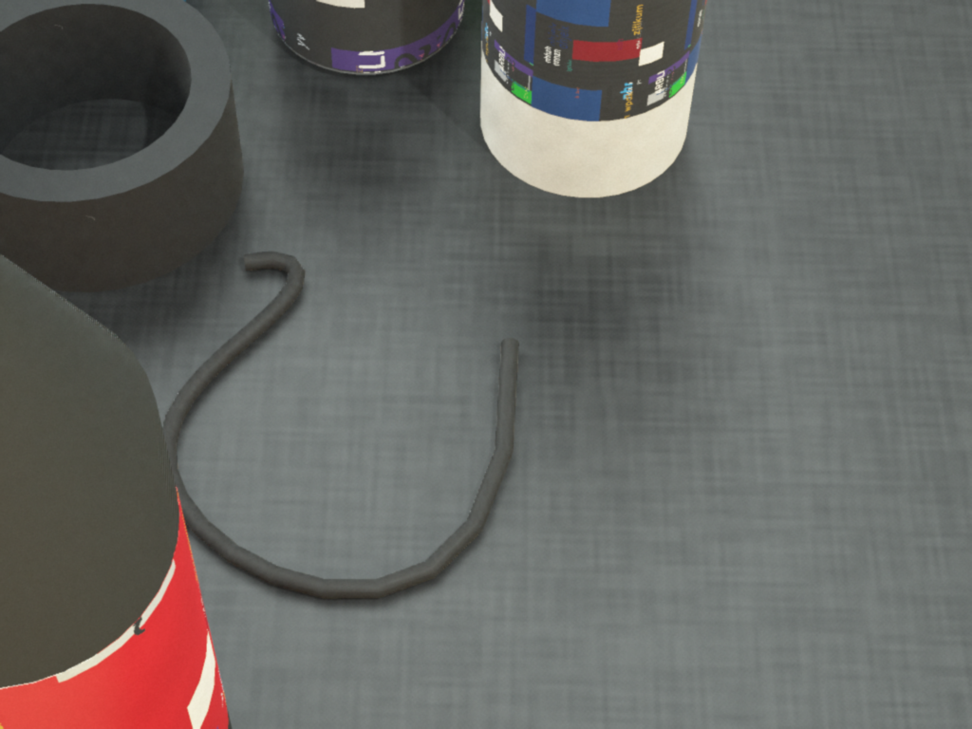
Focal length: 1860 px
Input: What's the 3D distance the spot at pixel (x=727, y=472) to the spot at pixel (x=524, y=168)? Reply in plain English.
Output: Just about 0.137 m.
Input: 0.35 m: is the spot at pixel (x=7, y=31) farther than that from the camera? Reply YES or NO.
Output: YES
Input: Quick sanity check: the spot at pixel (x=137, y=64) more than 0.4 m out from the camera? Reply YES or NO.
Output: YES
Input: What's the depth of the spot at pixel (x=184, y=512) in this frame? Reply in plain English.
Output: Somewhere near 0.580 m.
Input: What is the true 3D distance from the spot at pixel (x=376, y=549) to the spot at pixel (x=184, y=512)? Reply in plain English.
Output: I get 0.061 m.
